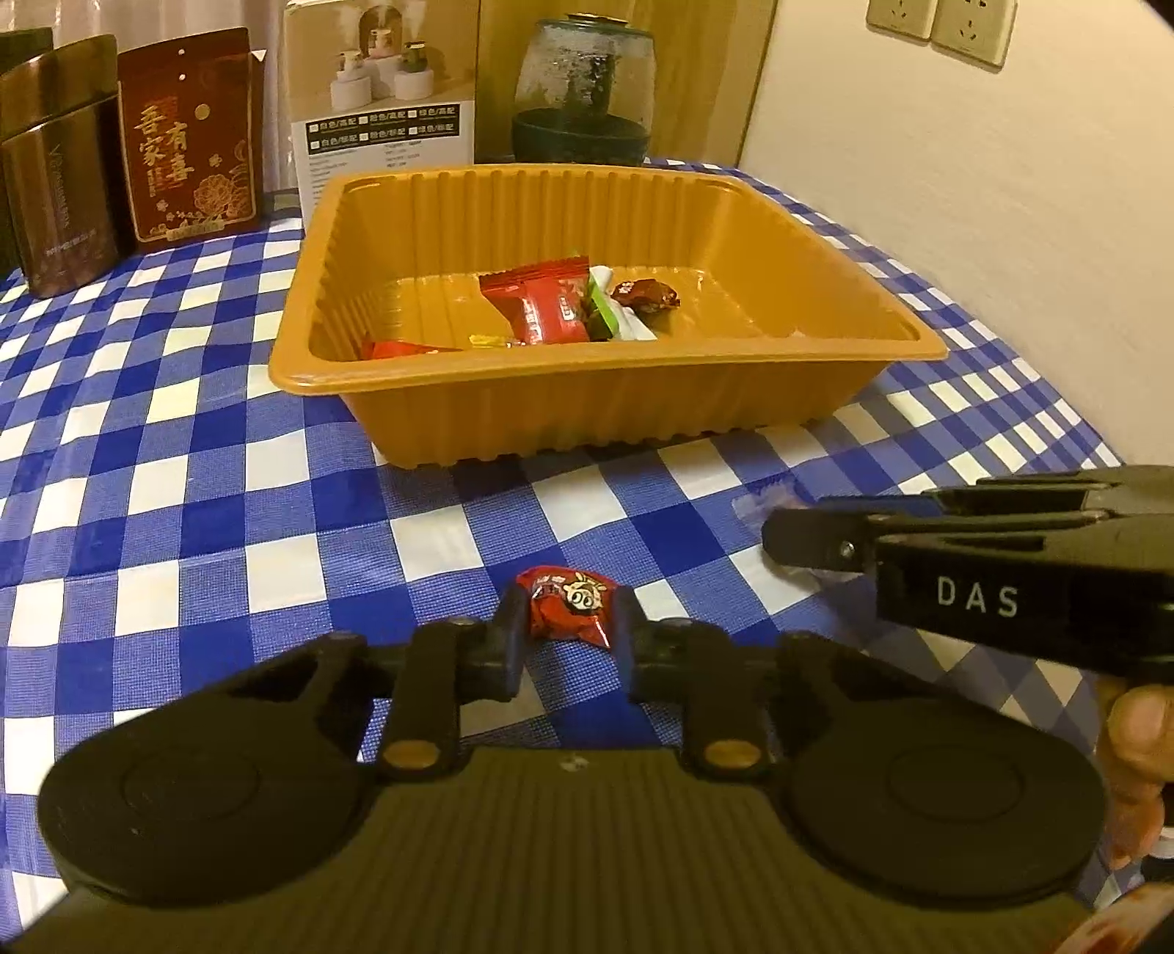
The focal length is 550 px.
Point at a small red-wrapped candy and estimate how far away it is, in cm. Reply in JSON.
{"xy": [569, 601], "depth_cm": 15.3}
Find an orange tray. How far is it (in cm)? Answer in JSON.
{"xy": [385, 236], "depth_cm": 29.0}
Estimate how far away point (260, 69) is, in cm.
27.4
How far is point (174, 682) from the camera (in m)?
0.127
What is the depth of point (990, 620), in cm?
8.2
